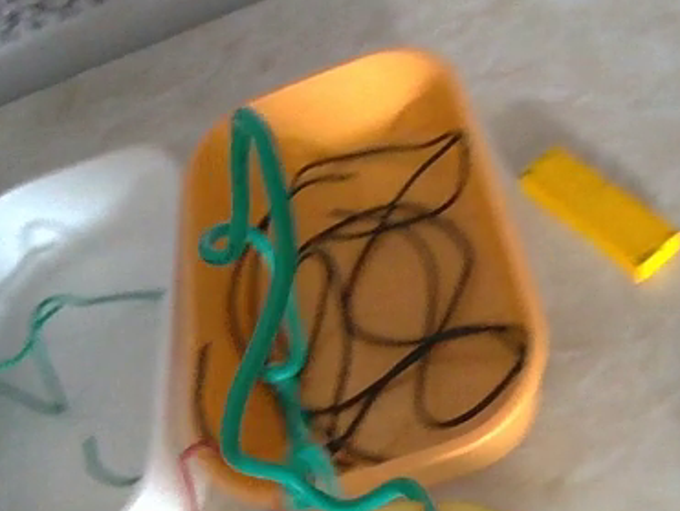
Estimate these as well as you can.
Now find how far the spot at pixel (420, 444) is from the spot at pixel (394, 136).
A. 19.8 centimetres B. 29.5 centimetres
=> A
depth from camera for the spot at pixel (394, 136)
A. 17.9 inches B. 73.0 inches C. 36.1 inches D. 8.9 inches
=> A
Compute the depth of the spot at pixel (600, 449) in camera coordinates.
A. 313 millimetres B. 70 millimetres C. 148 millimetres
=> A
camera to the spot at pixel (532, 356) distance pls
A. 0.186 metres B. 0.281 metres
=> B
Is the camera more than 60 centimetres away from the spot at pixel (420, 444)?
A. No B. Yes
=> A
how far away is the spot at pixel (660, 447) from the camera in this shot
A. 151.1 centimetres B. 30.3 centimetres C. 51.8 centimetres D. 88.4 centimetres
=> B
